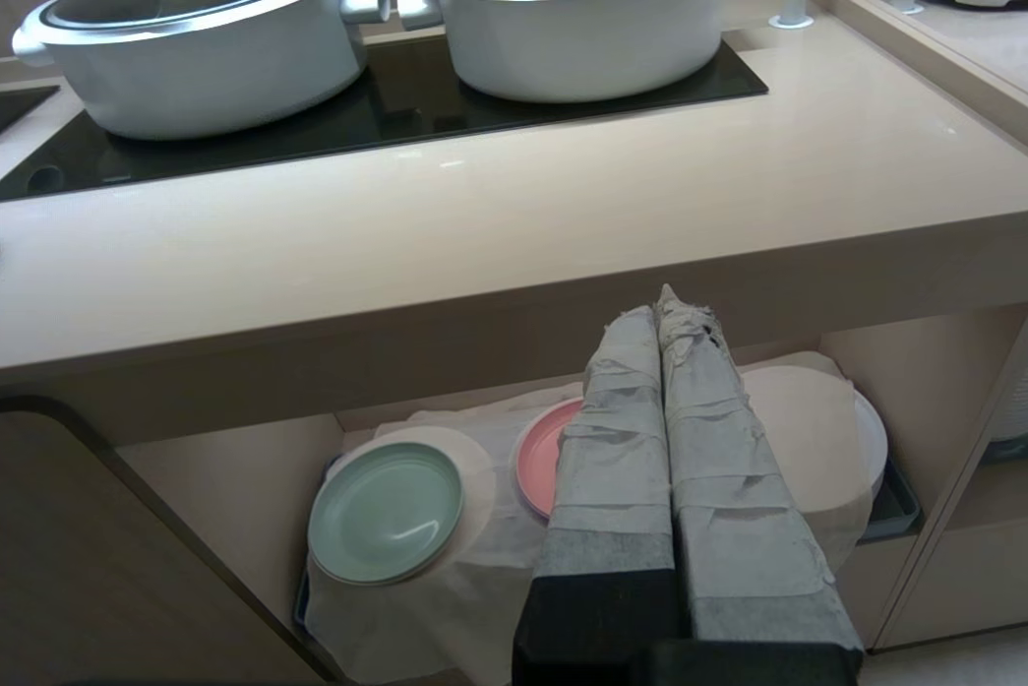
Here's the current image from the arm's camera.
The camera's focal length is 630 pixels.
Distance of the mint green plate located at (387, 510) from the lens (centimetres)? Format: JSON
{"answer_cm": 78.6}
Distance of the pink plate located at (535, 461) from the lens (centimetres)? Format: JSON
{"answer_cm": 81.3}
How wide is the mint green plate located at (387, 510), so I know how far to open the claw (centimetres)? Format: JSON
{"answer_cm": 18.6}
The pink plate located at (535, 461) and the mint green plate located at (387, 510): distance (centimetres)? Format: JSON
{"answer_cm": 19.3}
